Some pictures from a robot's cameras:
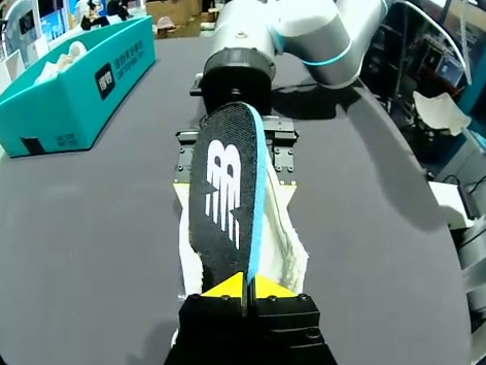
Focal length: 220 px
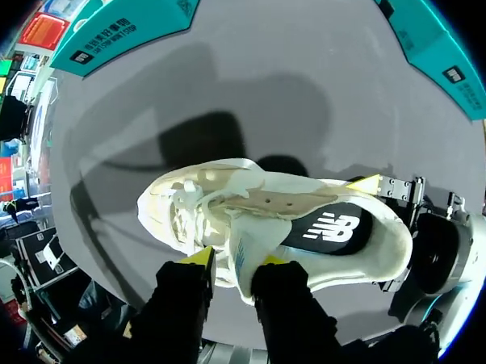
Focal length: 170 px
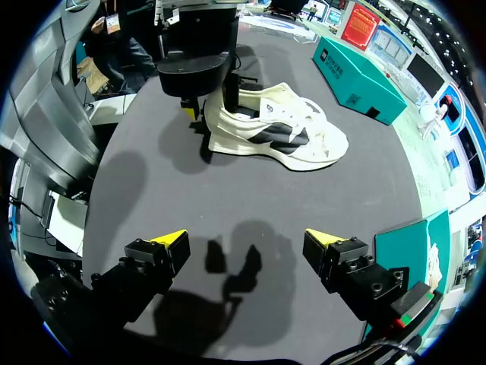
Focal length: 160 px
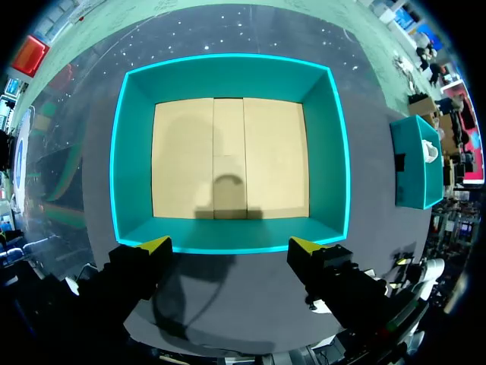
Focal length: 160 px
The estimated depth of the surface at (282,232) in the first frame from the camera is 13.7 cm.
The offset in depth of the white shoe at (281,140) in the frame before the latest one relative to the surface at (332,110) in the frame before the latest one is -15.2 cm.
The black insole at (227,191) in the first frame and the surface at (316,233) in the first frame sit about 15.0 cm from each other.
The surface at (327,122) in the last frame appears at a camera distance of 24.7 cm.
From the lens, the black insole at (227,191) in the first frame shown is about 13.1 cm away.
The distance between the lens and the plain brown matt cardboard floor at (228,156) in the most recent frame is 33.2 cm.
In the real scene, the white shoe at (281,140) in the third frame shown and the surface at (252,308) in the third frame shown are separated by 27.5 cm, point to point.
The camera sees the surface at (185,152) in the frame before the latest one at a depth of 28.4 cm.
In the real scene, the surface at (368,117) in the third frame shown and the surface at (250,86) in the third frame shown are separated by 42.7 cm, point to point.
